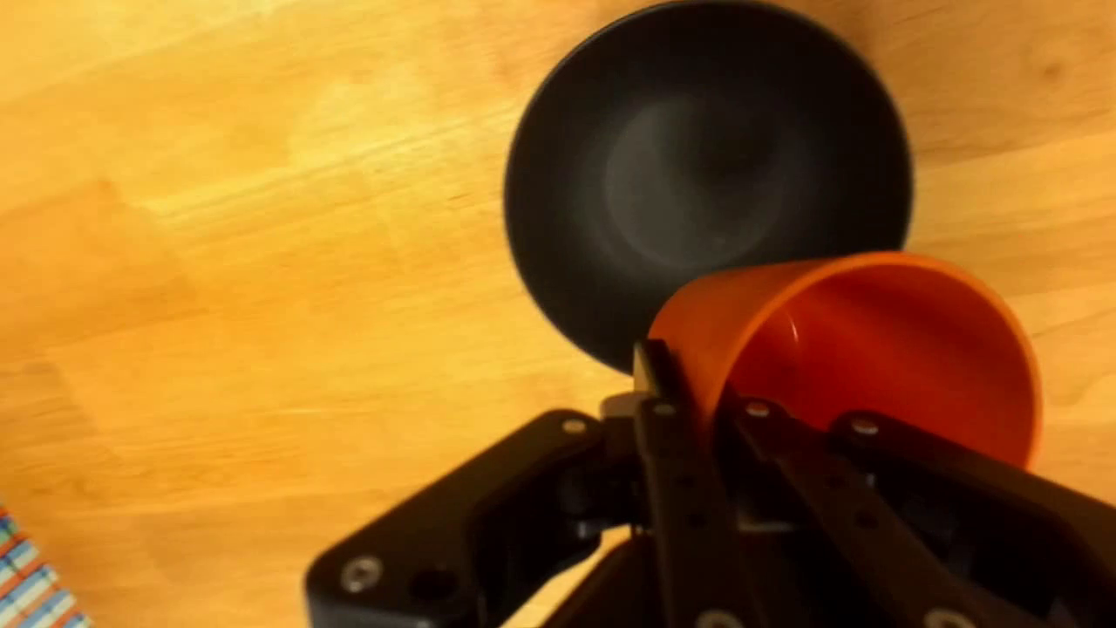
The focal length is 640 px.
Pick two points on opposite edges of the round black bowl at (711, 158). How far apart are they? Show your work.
True size ≈ 16.6 cm
Edges: (511, 247), (877, 79)
Size in the image = sqrt((877 - 511)^2 + (247 - 79)^2) = 403 px
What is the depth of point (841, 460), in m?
0.103
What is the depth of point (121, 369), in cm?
47.2
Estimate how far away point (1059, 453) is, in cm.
37.1
